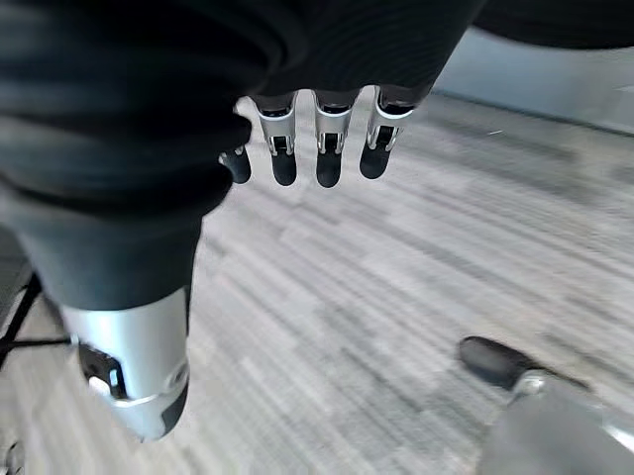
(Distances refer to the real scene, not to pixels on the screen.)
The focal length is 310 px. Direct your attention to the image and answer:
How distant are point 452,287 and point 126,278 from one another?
58.6cm

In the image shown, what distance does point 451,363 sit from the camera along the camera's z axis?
53.5 cm

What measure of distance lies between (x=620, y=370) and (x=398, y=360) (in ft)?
1.01

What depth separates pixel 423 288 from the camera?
22.90 inches

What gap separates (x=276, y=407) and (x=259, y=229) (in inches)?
16.71

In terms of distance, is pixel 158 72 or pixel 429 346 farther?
pixel 429 346

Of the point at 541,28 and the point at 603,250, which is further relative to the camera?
the point at 603,250

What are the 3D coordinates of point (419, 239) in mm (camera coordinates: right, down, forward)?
(229, -26, 603)

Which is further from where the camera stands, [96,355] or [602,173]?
[602,173]

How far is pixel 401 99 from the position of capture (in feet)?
0.36

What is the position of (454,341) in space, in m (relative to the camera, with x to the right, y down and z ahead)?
(0.264, 0.153, 0.540)

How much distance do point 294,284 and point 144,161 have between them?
2.220ft

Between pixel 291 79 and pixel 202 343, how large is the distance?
2.768 ft

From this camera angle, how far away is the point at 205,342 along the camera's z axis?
2.713 feet

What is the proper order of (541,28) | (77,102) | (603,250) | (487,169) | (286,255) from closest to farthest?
(77,102) → (541,28) → (603,250) → (487,169) → (286,255)

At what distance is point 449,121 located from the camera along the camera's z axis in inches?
24.57

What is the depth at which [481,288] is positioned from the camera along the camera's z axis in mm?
537

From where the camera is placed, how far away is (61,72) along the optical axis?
1.61 inches

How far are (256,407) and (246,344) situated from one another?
0.456ft

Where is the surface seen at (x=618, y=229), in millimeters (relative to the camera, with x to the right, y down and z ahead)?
(478, -37, 463)

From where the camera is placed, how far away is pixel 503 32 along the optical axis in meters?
0.43

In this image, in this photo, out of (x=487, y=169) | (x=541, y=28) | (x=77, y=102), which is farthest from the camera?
(x=487, y=169)

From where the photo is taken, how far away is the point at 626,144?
1.572ft
